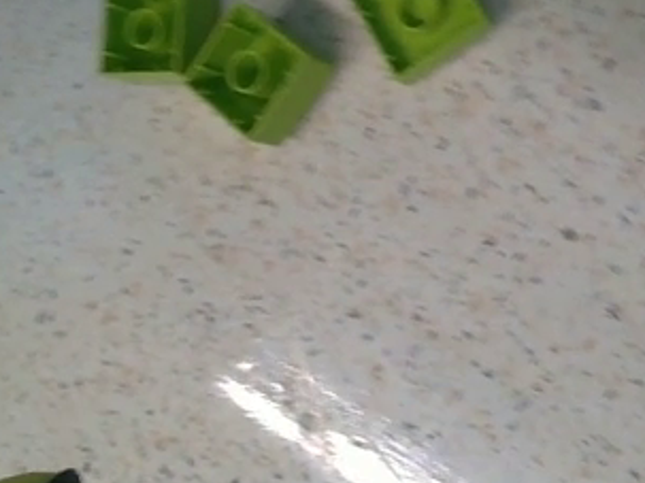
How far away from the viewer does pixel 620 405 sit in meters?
0.22

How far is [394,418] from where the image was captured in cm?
25.4

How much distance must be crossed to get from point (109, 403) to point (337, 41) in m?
0.15

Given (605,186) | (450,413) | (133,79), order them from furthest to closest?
(133,79) → (450,413) → (605,186)

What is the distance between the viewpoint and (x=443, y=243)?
0.25 metres

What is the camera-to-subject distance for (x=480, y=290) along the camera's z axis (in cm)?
24.2

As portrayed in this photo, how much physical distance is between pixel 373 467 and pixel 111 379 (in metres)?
0.10

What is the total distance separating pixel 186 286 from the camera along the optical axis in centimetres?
28.9

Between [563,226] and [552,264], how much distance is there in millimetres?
11

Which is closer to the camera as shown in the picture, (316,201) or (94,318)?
(316,201)

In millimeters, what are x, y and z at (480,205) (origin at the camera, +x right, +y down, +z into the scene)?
(46, -11, 242)

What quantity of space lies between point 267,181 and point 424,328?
71 millimetres

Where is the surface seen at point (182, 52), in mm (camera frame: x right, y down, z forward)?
(-44, -59, 260)

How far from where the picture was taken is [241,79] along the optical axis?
256 millimetres

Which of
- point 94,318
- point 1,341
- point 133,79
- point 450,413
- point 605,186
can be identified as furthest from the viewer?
point 1,341

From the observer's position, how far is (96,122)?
1.005ft

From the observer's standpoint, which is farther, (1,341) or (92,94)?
(1,341)

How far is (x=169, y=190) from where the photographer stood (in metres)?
0.29

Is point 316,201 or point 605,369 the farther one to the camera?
point 316,201

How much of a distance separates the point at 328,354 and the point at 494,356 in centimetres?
5.3

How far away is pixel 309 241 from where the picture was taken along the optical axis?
0.27 meters

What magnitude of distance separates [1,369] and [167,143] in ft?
0.37

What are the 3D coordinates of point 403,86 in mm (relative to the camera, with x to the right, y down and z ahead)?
(25, -48, 252)
